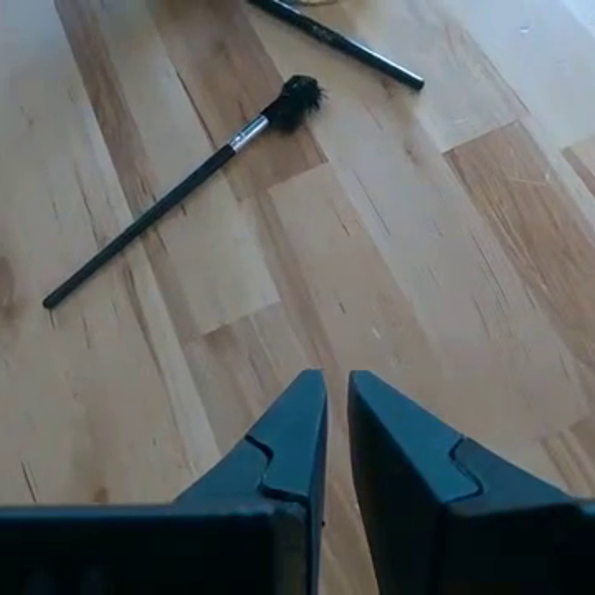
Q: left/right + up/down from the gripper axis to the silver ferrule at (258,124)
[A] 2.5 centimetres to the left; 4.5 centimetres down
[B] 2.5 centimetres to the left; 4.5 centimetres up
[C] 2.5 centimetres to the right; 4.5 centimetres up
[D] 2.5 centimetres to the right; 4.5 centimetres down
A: B
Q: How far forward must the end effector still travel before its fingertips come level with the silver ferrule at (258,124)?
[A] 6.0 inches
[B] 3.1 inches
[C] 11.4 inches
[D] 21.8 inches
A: A
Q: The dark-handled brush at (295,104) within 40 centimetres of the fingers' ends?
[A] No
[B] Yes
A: B
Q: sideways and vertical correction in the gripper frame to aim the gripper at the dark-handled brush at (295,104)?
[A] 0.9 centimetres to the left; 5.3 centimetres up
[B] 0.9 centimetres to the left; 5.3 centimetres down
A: A
